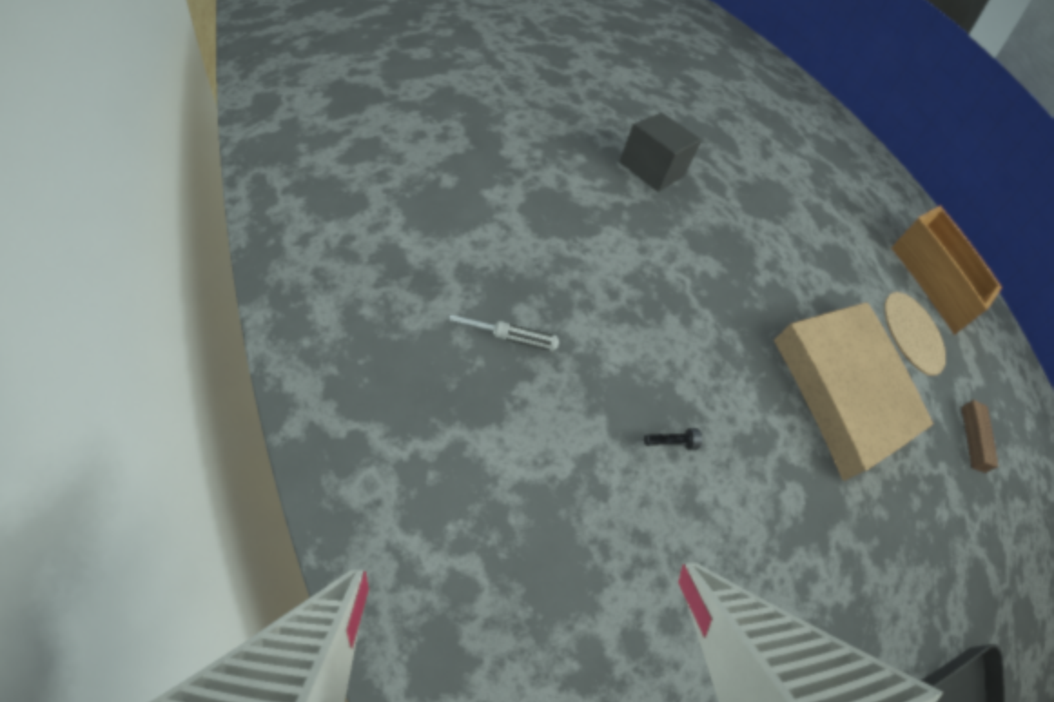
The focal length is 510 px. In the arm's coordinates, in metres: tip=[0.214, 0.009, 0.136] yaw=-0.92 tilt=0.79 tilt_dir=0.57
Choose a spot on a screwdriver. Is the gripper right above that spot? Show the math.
Screwdriver: at (516, 334)
Spot straight below the gripper: (474, 603)
Error right in the image ≈ 0.028 m
Error up in the image ≈ 0.174 m
Image right, in the arm's axes = (cos(yaw), sin(yaw)) = (cos(-0.92), sin(-0.92)) = (0.606, -0.796)
Image up, in the arm's axes = (-sin(yaw), cos(yaw)) = (0.796, 0.606)
Move = error right · image right + error up · image up = 0.028 · (0.606, -0.796) + 0.174 · (0.796, 0.606) = (0.155, 0.083) m
Goal = tip + move = (0.214, 0.009) + (0.155, 0.083) = (0.369, 0.092) m
Distance to move = √(0.155² + 0.083²) = 0.176 m
Lined up (within 0.02 m)? 0.176 ≥ 0.02, so no
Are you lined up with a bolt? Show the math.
Bolt: at (675, 439)
Spot straight below the gripper: (474, 603)
Error right in the image ≈ 0.133 m
Error up in the image ≈ 0.100 m
Image right, in the arm's axes = (cos(yaw), sin(yaw)) = (cos(-0.92), sin(-0.92)) = (0.606, -0.796)
Image up, in the arm's axes = (-sin(yaw), cos(yaw)) = (0.796, 0.606)
Move = error right · image right + error up · image up = 0.133 · (0.606, -0.796) + 0.100 · (0.796, 0.606) = (0.160, -0.045) m
Goal = tip + move = (0.214, 0.009) + (0.160, -0.045) = (0.374, -0.036) m
Distance to move = √(0.160² + (-0.045)²) = 0.166 m
Lined up (within 0.02 m)? 0.166 ≥ 0.02, so no
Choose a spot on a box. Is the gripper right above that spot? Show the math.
Box: at (853, 387)
Spot straight below the gripper: (474, 603)
Error right in the image ≈ 0.303 m
Error up in the image ≈ 0.137 m
Image right, in the arm's axes = (cos(yaw), sin(yaw)) = (cos(-0.92), sin(-0.92)) = (0.606, -0.796)
Image up, in the arm's axes = (-sin(yaw), cos(yaw)) = (0.796, 0.606)
Move = error right · image right + error up · image up = 0.303 · (0.606, -0.796) + 0.137 · (0.796, 0.606) = (0.293, -0.158) m
Goal = tip + move = (0.214, 0.009) + (0.293, -0.158) = (0.507, -0.149) m
Distance to move = √(0.293² + (-0.158)²) = 0.333 m
Lined up (within 0.02 m)? 0.333 ≥ 0.02, so no
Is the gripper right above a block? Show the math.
Block: at (659, 151)
Spot straight below the gripper: (474, 603)
Error right in the image ≈ 0.166 m
Error up in the image ≈ 0.363 m
Image right, in the arm's axes = (cos(yaw), sin(yaw)) = (cos(-0.92), sin(-0.92)) = (0.606, -0.796)
Image up, in the arm's axes = (-sin(yaw), cos(yaw)) = (0.796, 0.606)
Move = error right · image right + error up · image up = 0.166 · (0.606, -0.796) + 0.363 · (0.796, 0.606) = (0.390, 0.088) m
Goal = tip + move = (0.214, 0.009) + (0.390, 0.088) = (0.604, 0.097) m
Distance to move = √(0.390² + 0.088²) = 0.400 m
Lined up (within 0.02 m)? 0.400 ≥ 0.02, so no
